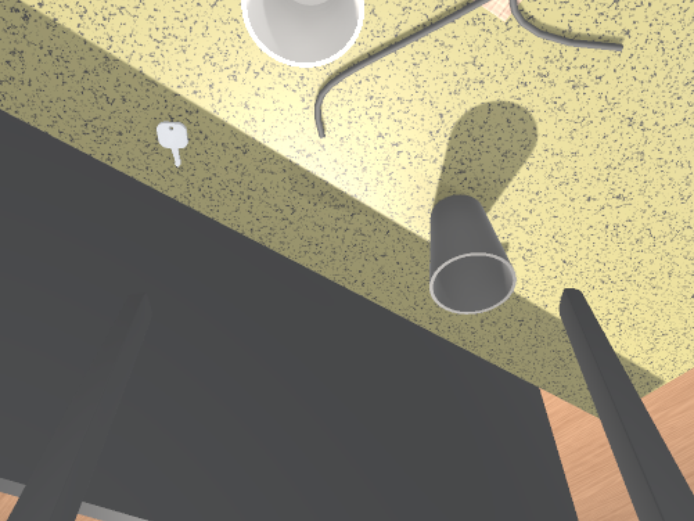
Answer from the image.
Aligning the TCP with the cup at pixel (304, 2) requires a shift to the left.
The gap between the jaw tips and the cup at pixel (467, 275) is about 434mm.
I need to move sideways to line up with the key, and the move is 160mm to the left.
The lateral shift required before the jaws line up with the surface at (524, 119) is 148mm to the right.
